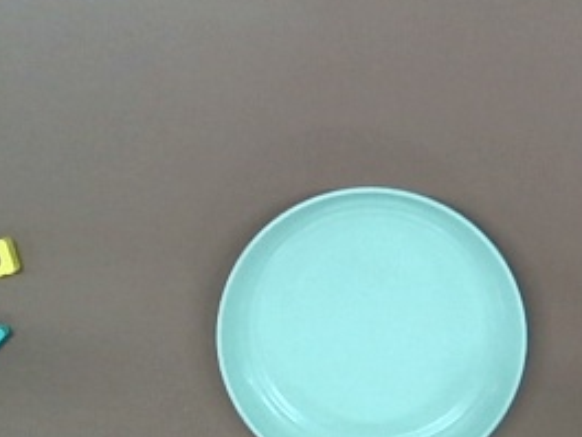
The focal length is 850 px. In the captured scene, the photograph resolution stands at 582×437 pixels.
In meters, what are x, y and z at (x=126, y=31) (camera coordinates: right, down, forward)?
(-0.103, -0.119, 0.559)

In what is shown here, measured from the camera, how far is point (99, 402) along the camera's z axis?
1.998 ft

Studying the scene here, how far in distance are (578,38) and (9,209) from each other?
0.388 meters

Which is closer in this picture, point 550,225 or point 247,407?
point 550,225

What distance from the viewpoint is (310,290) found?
56.5 cm

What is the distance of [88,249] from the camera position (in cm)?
59.0

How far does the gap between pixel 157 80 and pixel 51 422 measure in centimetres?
24.9

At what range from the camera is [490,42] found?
20.54 inches

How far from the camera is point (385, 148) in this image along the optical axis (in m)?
0.545

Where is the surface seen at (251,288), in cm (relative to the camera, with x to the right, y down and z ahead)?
(-2.4, 4.6, 56.4)

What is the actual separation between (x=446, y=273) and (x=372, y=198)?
0.070m

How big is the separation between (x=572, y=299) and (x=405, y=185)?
0.438 ft

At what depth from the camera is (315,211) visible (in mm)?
546

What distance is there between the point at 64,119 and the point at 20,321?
0.142 metres

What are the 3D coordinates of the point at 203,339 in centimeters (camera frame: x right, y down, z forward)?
(-5.7, 8.1, 58.9)

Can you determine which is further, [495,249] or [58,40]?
[58,40]

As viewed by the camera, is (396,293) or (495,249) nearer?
(495,249)

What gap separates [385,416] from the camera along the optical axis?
573 mm

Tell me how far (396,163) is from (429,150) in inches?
0.90

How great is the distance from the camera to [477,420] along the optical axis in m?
0.550

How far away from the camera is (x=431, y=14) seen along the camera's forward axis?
0.525 m
